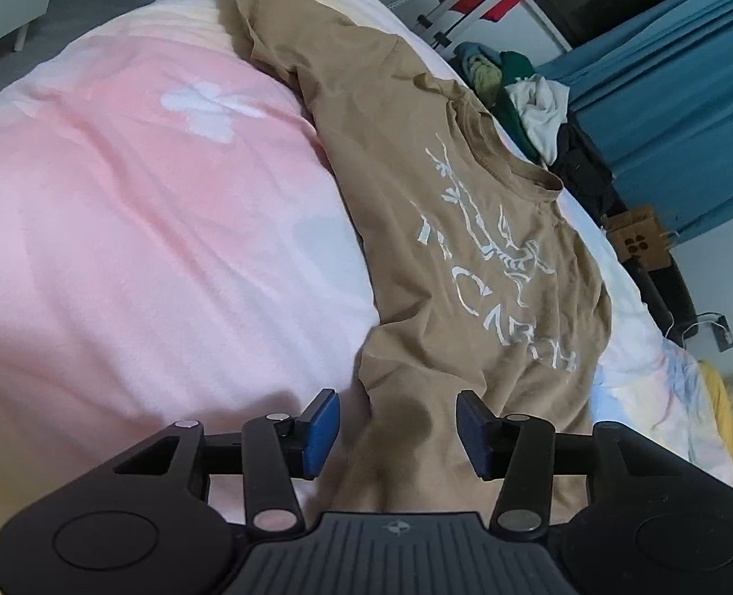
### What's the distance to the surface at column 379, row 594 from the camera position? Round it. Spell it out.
Five centimetres

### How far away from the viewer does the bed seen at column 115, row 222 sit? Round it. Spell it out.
Seventeen centimetres

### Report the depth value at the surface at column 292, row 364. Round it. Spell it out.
Twenty centimetres

